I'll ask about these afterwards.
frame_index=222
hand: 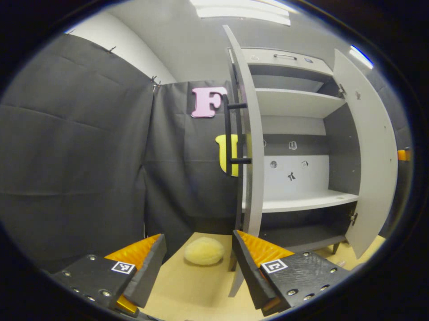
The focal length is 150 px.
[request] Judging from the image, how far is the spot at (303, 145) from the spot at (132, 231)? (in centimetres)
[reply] 115.5 centimeters
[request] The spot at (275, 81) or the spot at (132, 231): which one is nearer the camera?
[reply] the spot at (275, 81)
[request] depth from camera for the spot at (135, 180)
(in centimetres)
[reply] 82.1 centimeters
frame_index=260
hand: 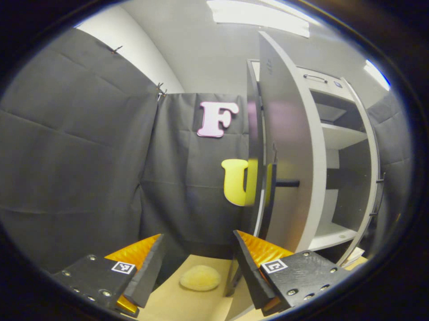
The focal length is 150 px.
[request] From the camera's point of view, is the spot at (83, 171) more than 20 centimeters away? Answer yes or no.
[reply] yes
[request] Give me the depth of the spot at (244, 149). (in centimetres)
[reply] 84.8 centimeters
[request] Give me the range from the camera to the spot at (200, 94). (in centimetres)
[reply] 106.1 centimeters
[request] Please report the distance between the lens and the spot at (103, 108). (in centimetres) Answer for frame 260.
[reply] 55.6 centimeters
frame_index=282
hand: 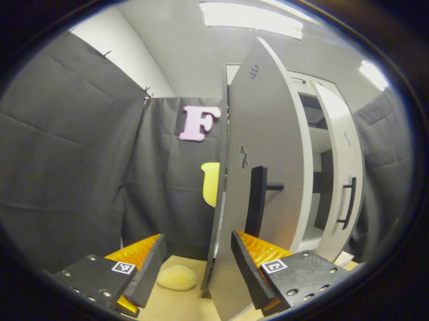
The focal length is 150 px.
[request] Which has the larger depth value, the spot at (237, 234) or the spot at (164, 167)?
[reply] the spot at (164, 167)
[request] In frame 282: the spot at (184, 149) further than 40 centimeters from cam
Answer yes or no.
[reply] yes
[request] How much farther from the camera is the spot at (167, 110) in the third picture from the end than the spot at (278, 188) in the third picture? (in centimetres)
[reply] 86.1 centimeters
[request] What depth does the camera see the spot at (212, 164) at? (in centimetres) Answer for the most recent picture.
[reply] 82.9 centimeters
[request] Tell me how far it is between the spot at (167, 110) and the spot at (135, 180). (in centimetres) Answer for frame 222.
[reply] 65.7 centimeters
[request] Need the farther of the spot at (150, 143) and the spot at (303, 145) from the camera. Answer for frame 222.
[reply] the spot at (150, 143)
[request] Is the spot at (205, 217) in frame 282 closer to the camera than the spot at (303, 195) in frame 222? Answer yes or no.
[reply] no
